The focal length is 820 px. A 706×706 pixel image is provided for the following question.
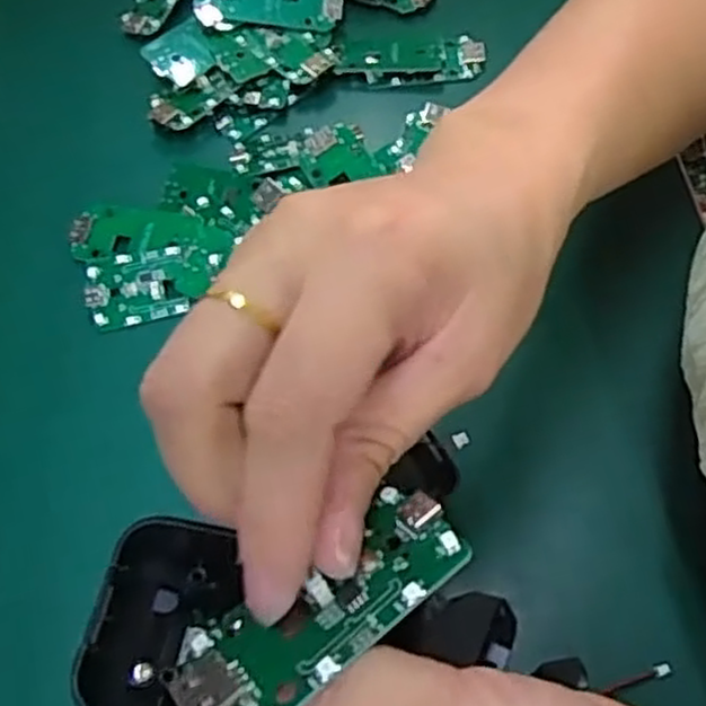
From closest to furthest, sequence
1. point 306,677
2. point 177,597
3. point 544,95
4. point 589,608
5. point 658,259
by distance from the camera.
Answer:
1. point 306,677
2. point 177,597
3. point 544,95
4. point 589,608
5. point 658,259

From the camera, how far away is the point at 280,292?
0.555 ft

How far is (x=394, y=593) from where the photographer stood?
0.173 meters

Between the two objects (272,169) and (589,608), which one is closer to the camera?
(589,608)

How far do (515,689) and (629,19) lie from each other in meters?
0.213

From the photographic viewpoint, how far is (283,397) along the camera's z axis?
0.518 feet

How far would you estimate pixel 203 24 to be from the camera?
16.78 inches

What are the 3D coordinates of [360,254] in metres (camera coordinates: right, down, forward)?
(0.001, -0.020, 0.162)

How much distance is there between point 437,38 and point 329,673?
35.1cm

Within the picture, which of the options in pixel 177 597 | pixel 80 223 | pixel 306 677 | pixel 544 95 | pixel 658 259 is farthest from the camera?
pixel 80 223

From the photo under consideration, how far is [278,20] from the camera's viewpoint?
423 millimetres

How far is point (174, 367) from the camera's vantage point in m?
0.165

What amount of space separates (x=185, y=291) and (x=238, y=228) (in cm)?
3.8

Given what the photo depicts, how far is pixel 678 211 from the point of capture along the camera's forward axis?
344mm

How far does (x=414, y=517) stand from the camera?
0.183 m

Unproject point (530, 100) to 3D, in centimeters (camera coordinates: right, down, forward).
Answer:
(5.1, -7.3, 23.1)

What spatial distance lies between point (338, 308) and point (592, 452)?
210 mm

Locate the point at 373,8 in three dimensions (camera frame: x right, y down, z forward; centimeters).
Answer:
(1.1, -18.9, 43.8)

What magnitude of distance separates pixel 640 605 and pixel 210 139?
28.8 cm

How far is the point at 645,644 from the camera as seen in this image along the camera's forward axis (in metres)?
0.294

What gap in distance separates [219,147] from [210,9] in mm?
79

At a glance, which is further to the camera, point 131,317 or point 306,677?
point 131,317

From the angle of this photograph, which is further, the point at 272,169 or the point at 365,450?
the point at 272,169
